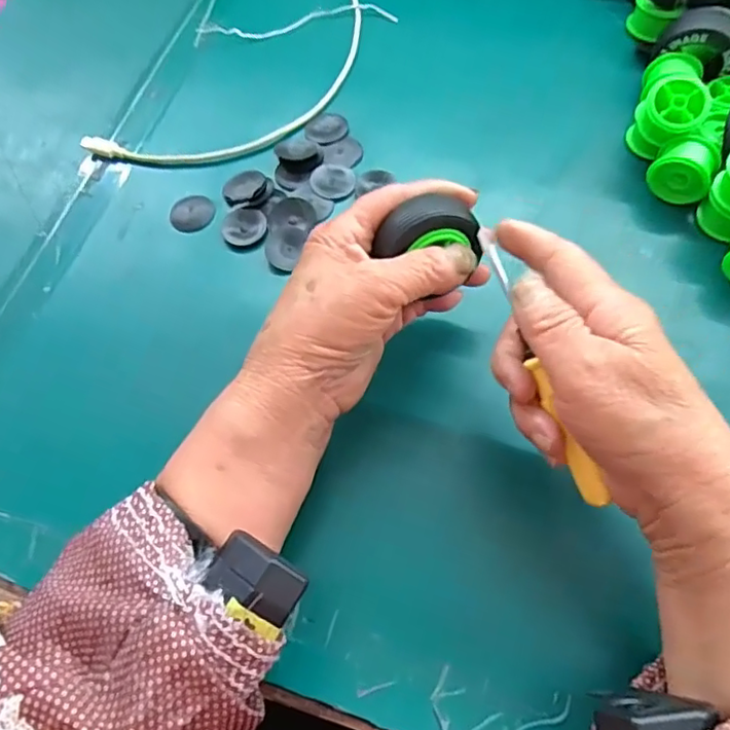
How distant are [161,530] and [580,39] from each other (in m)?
0.429

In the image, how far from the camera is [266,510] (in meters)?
0.253

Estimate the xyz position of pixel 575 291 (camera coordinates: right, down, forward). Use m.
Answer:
(0.083, -0.029, 0.241)

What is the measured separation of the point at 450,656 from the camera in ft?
0.852

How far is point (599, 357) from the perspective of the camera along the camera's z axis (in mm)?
213

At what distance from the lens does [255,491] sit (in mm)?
249

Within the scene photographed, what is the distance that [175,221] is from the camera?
14.88 inches

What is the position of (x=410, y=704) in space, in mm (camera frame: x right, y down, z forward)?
(19, 138, 248)

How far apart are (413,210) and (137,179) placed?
0.214 meters

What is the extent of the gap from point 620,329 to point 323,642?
17.6cm

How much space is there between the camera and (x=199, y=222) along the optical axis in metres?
0.377

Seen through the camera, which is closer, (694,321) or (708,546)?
(708,546)

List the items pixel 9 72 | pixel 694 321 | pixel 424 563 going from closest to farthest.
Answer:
1. pixel 424 563
2. pixel 694 321
3. pixel 9 72

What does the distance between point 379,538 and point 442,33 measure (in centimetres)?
36.8

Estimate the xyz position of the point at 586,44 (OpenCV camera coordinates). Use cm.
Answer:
(15.7, -22.8, 43.5)

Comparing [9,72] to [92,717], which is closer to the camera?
[92,717]

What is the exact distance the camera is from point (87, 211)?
1.267ft

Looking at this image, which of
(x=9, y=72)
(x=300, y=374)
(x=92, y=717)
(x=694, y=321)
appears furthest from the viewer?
(x=9, y=72)

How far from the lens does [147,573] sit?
0.214 meters

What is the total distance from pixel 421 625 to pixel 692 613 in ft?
0.356

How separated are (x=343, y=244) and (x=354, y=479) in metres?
0.114

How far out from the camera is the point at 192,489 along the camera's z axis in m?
0.242

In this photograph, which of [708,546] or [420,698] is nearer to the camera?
[708,546]
